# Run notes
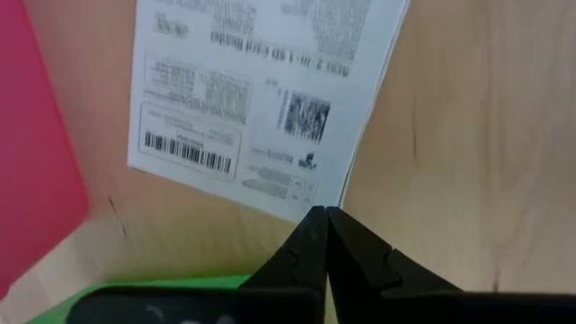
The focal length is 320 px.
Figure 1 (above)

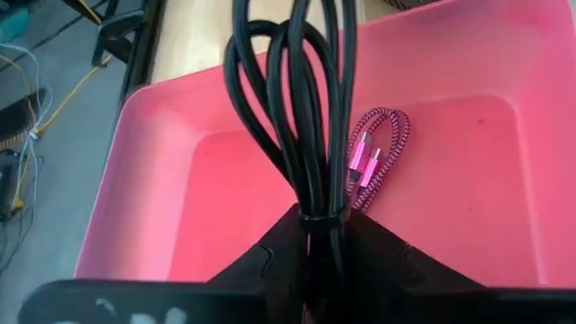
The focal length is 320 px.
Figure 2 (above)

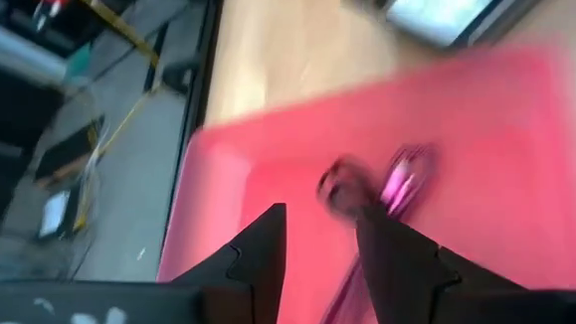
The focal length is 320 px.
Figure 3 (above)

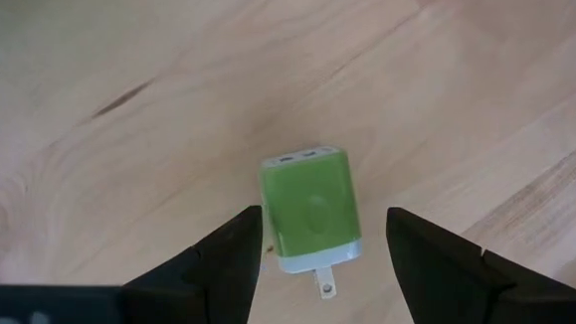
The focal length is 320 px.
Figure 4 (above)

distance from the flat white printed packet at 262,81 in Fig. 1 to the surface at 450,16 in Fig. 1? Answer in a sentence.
The distance of the flat white printed packet at 262,81 in Fig. 1 from the surface at 450,16 in Fig. 1 is about 2.5 in.

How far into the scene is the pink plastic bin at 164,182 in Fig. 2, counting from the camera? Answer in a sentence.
As far as I can tell, the pink plastic bin at 164,182 in Fig. 2 is 9.9 in from the camera.

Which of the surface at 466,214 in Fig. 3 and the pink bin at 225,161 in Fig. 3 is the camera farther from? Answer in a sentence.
Of the surface at 466,214 in Fig. 3 and the pink bin at 225,161 in Fig. 3, the one with the larger depth is the pink bin at 225,161 in Fig. 3.

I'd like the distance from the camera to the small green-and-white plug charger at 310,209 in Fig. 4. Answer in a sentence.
In camera coordinates, the small green-and-white plug charger at 310,209 in Fig. 4 has a depth of 4.4 in.

